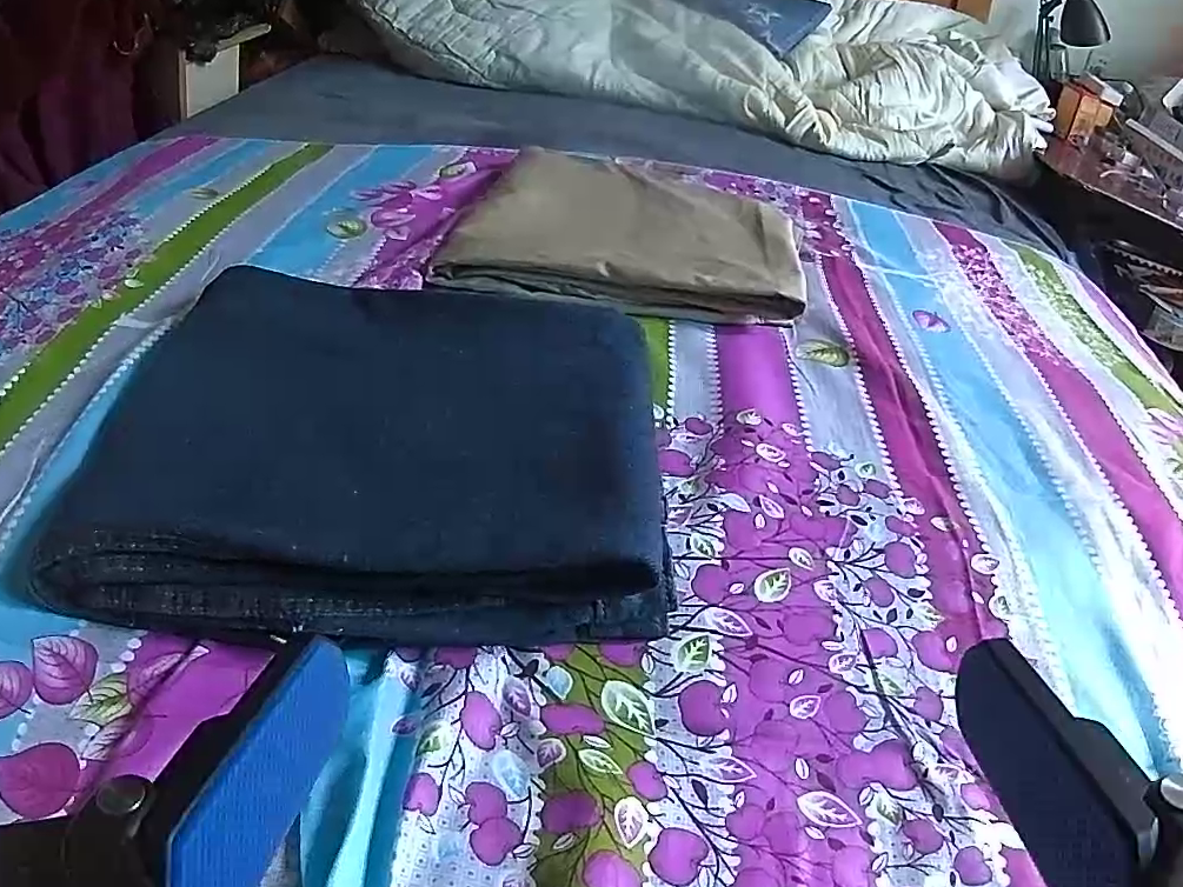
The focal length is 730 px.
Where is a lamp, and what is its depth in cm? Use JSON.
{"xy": [1082, 22], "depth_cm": 121.9}
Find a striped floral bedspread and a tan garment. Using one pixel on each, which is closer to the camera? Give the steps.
Striped floral bedspread: at (716, 882), depth ≈ 23.3 cm
Tan garment: at (565, 224), depth ≈ 64.6 cm
Comparison: 23.3 < 64.6
Answer: striped floral bedspread
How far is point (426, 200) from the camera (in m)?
0.703
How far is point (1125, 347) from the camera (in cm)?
72.6
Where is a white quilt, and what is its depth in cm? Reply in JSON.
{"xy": [486, 1], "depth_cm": 118.9}
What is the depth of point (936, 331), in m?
0.648
